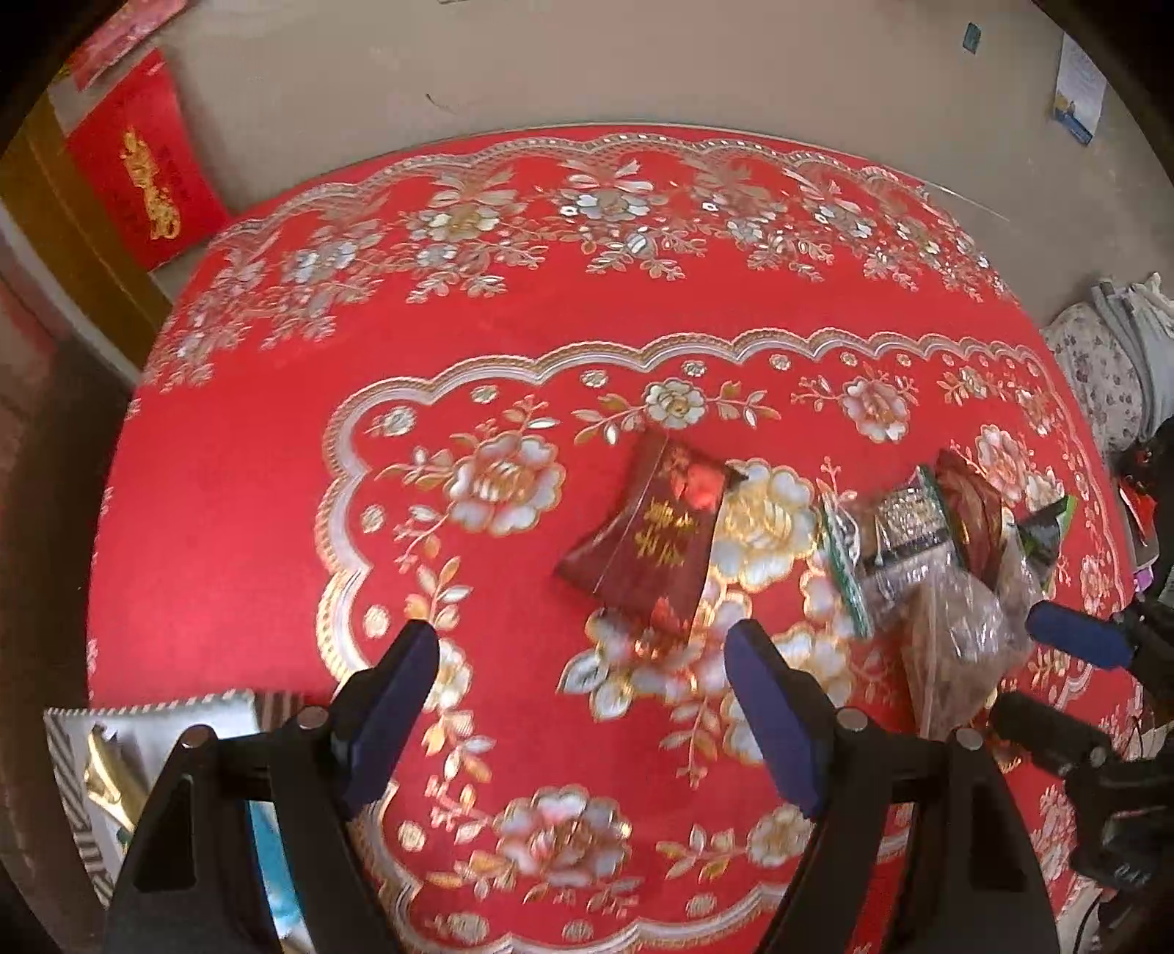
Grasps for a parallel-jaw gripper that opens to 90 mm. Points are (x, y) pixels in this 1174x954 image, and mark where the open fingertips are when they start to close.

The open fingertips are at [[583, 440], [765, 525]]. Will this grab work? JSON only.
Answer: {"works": true}

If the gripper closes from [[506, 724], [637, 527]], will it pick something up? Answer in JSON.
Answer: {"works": false, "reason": "finger_hits_object"}

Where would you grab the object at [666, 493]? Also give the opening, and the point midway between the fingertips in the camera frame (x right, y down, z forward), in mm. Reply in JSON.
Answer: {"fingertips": [[586, 498], [735, 575]], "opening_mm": 66, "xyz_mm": [31, 12, 171]}

